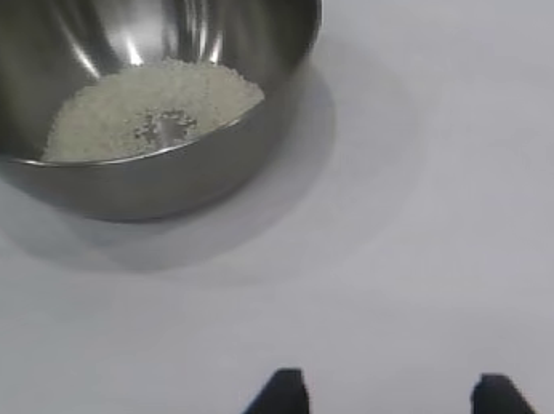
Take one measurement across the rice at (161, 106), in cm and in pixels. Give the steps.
Real size ≈ 12.0 cm
Edge pixels: (50, 129), (258, 87)
Size in pixels = √((258 - 50)² + (129 - 87)²) = 212 px
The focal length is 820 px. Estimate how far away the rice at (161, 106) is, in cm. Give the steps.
Depth = focal length × real size / size in pixels = 820 × 12.0 / 212 = 46.4 cm
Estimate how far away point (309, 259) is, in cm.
41.7
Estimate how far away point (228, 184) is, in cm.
41.9
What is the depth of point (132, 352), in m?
0.385
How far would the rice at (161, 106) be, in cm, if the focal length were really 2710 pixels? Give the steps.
Depth = focal length × real size / size in pixels = 2710 × 12.0 / 212 = 153.4 cm
